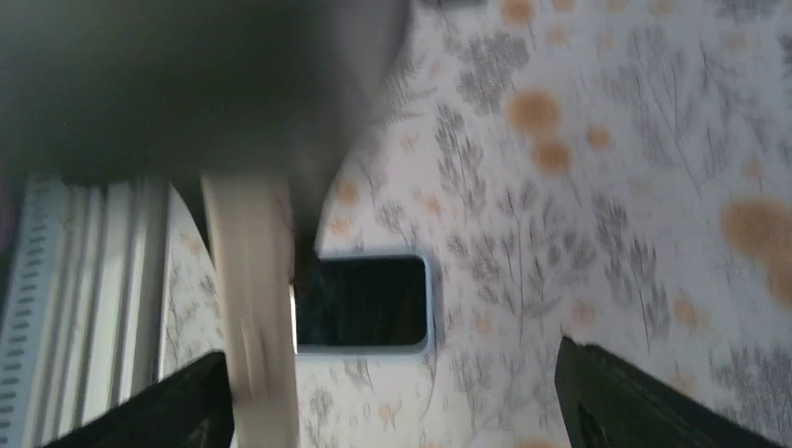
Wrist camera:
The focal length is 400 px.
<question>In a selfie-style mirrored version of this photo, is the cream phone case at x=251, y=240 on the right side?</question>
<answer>yes</answer>
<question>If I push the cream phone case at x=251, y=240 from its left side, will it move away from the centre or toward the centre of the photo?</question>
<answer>toward the centre</answer>
